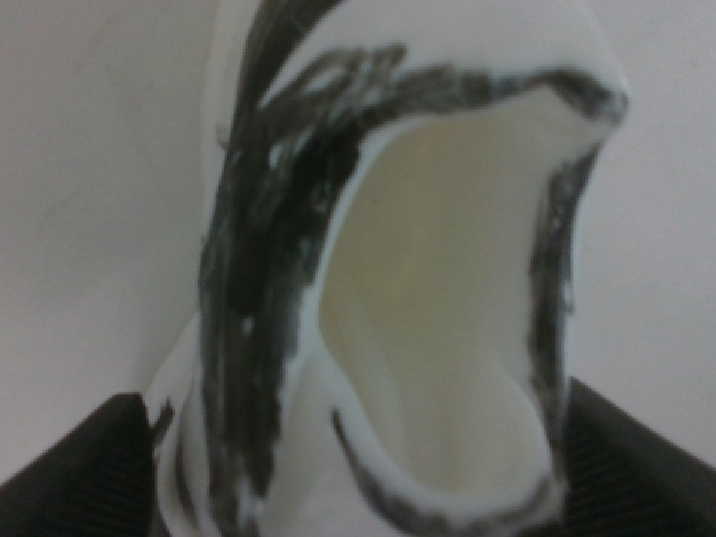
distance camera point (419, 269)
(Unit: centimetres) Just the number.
12.0
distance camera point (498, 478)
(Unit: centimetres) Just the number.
12.1
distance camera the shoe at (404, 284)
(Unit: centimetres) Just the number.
12.0
